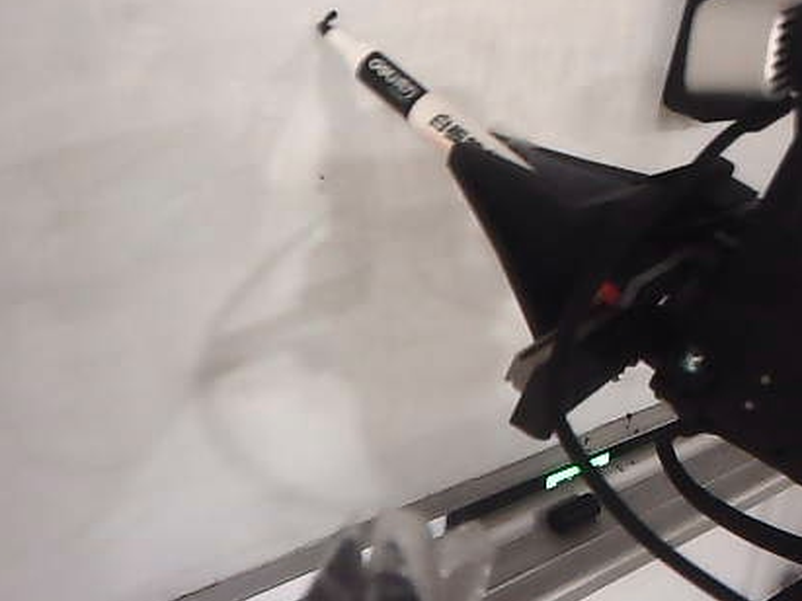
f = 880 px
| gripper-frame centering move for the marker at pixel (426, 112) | 1 mm left, 39 mm down |
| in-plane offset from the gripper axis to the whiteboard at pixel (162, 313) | 107 mm left, 126 mm down |
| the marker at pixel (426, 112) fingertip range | 226 mm |
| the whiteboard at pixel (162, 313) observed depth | 352 mm |
